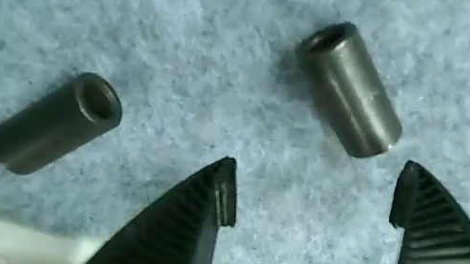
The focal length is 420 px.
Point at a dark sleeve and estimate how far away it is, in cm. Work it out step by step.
Pixel: (350, 90)
Edge pixels: (321, 30), (380, 154)
Size in the image = √((380 − 321)² + (154 − 30)²) = 137 px
Real size ≈ 3.8 cm
Depth = focal length × real size / size in the image = 420 × 3.8 / 137 = 11.6 cm
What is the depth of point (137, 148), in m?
0.136
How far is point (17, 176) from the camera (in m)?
0.141
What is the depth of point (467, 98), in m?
0.124
